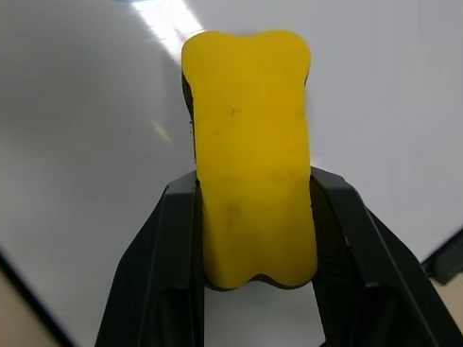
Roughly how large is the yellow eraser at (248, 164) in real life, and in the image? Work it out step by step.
Real size: about 6.0 cm
Edge pixels: (245, 36), (252, 277)
Size in the image = sqrt((252 - 245)^2 + (277 - 36)^2) = 241 px
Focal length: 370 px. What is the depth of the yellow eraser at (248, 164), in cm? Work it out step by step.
Distance = focal length * real size / size in the image = 370 * 6.0 / 241 = 9.2 cm
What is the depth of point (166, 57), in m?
0.127
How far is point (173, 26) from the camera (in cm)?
12.8
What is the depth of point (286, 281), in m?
0.081
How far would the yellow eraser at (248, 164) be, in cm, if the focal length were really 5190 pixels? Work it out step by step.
Distance = focal length * real size / size in the image = 5190 * 6.0 / 241 = 129.2 cm
